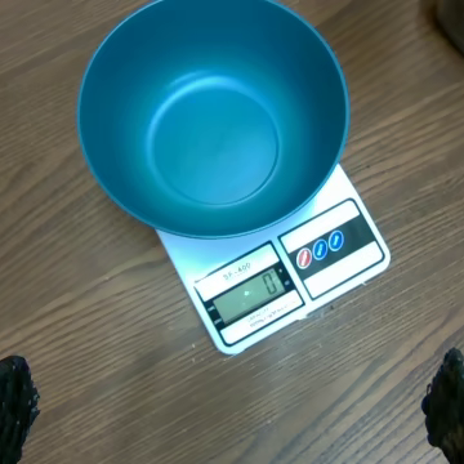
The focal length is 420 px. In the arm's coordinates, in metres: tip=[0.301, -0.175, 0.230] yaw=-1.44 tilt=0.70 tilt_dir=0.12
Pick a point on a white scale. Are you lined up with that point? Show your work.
White scale: at (261, 277)
Spot straight below the gripper: (233, 349)
Gap right in the image ≈ 0.020 m
Gap up in the image ≈ 0.053 m
Image right, in the arm's axes = (cos(yaw), sin(yaw)) = (cos(-1.44), sin(-1.44)) = (0.130, -0.991)
Image up, in the arm's axes = (-sin(yaw), cos(yaw)) = (0.991, 0.130)
Move = gap right × image right + gap up × image up = 0.020 × (0.130, -0.991) + 0.053 × (0.991, 0.130) = (0.055, -0.013) m
Target = tip + move = (0.301, -0.175) + (0.055, -0.013) = (0.356, -0.188) m
Distance to move = √(0.055² + (-0.013)²) = 0.057 m
Lined up (within 0.02 m)? 0.057 ≥ 0.02, so no
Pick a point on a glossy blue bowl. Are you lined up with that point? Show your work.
Glossy blue bowl: at (213, 107)
Spot straight below the gripper: (233, 349)
Gap right in the image ≈ -0.019 m
Gap up in the image ≈ 0.184 m
Image right, in the arm's axes = (cos(yaw), sin(yaw)) = (cos(-1.44), sin(-1.44)) = (0.130, -0.991)
Image up, in the arm's axes = (-sin(yaw), cos(yaw)) = (0.991, 0.130)
Move = gap right × image right + gap up × image up = -0.019 × (0.130, -0.991) + 0.184 × (0.991, 0.130) = (0.180, 0.043) m
Target = tip + move = (0.301, -0.175) + (0.180, 0.043) = (0.481, -0.132) m
Distance to move = √(0.180² + 0.043²) = 0.185 m
Lined up (within 0.02 m)? 0.185 ≥ 0.02, so no
